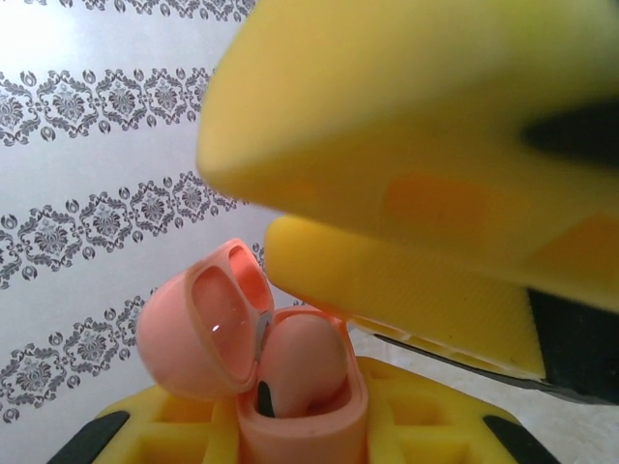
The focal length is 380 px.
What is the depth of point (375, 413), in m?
0.061
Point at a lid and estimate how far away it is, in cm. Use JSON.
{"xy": [198, 333], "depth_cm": 5.1}
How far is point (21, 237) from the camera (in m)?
0.387
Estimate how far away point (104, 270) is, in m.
0.448
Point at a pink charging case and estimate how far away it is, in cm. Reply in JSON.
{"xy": [338, 425], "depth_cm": 5.4}
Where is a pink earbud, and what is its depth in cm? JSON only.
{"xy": [305, 362], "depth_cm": 6.2}
